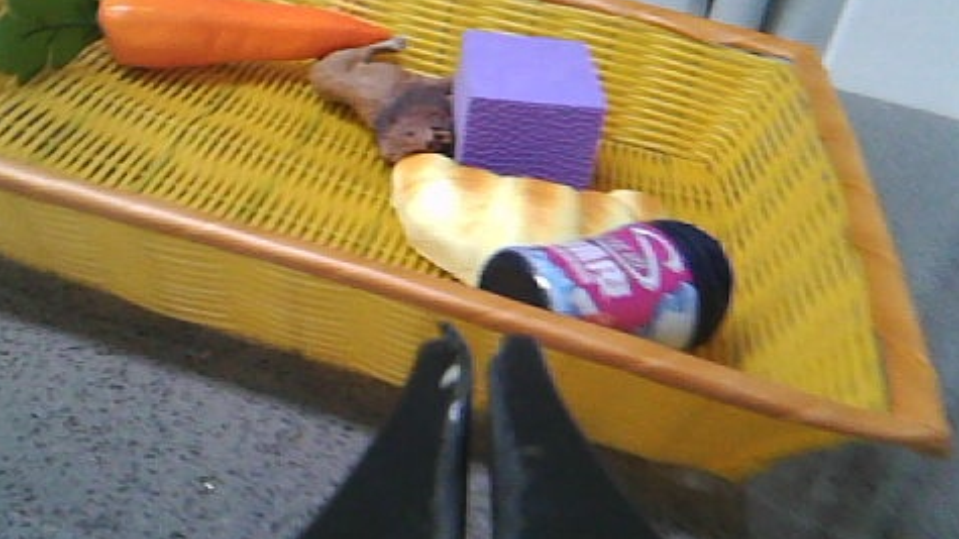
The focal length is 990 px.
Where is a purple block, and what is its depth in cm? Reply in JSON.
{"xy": [527, 91], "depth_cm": 41.5}
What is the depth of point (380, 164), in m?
0.453
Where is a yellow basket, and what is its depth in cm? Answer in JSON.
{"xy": [132, 206], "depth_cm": 28.0}
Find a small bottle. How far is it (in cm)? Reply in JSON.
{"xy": [653, 281], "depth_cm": 33.0}
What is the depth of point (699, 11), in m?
0.666
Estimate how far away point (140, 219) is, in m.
0.279
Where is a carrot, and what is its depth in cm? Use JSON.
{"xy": [158, 25], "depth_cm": 46.2}
